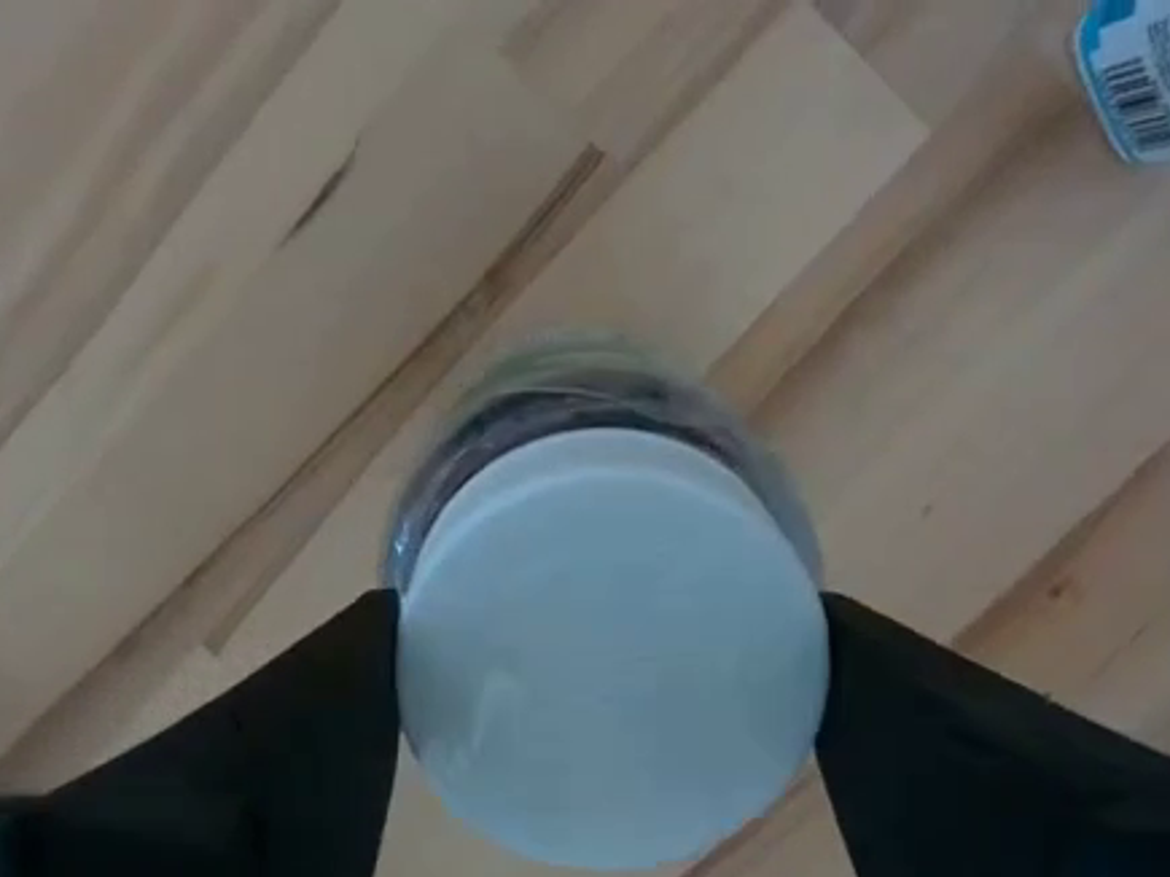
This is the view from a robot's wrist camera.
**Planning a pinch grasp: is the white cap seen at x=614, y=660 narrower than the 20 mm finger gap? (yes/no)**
no

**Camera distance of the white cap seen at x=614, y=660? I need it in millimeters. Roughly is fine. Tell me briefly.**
Roughly 92 mm from the viewpoint.

